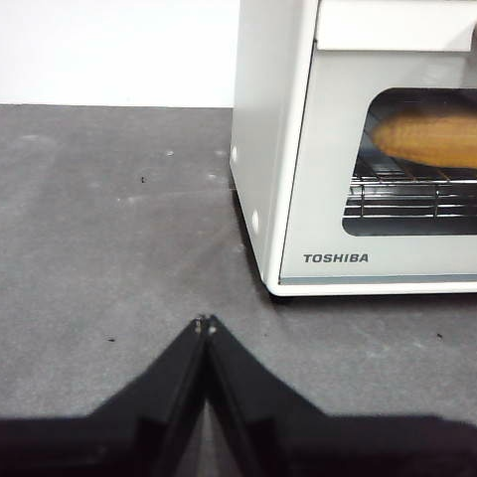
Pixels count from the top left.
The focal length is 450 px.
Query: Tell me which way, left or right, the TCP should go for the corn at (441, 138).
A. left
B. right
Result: B. right
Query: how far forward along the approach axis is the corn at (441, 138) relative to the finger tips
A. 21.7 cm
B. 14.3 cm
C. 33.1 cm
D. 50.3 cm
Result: B. 14.3 cm
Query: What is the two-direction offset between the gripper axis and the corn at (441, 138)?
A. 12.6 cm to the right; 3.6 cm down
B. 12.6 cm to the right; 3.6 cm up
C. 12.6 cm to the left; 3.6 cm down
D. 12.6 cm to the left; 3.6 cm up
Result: B. 12.6 cm to the right; 3.6 cm up
